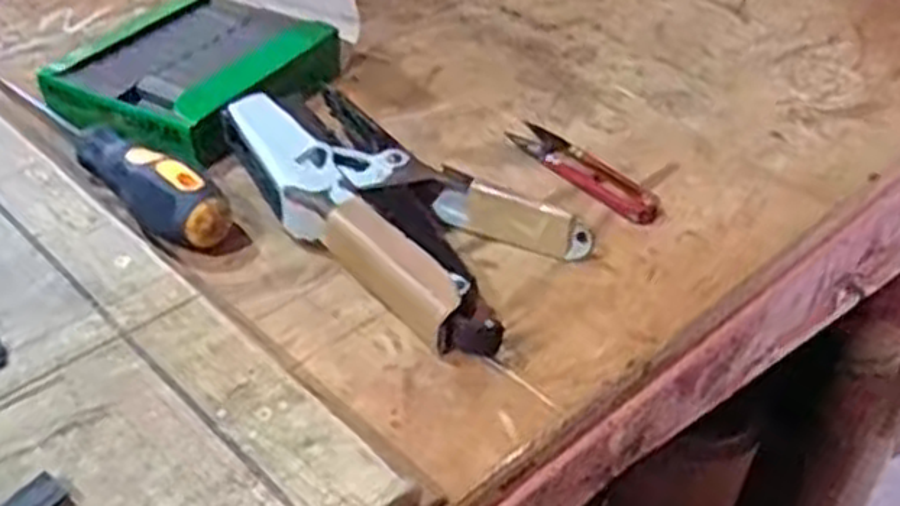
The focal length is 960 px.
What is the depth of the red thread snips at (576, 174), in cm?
49.0
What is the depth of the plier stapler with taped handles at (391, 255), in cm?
44.3
